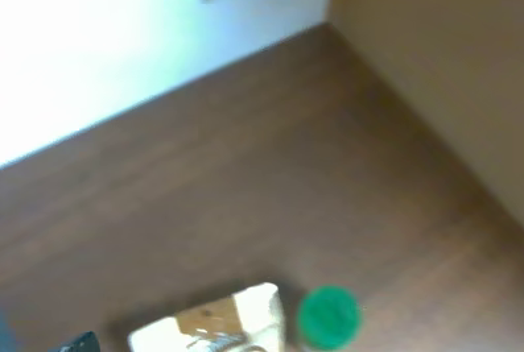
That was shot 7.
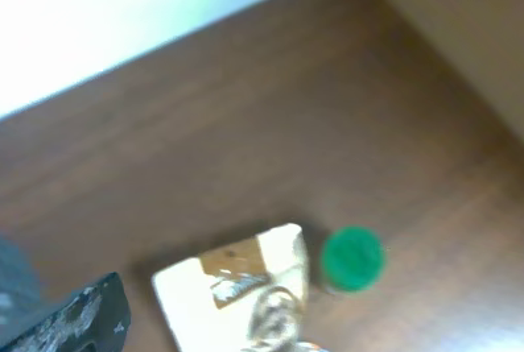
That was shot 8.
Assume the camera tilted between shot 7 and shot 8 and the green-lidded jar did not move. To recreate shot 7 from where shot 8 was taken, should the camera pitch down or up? Up.
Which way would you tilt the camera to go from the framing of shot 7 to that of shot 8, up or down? Down.
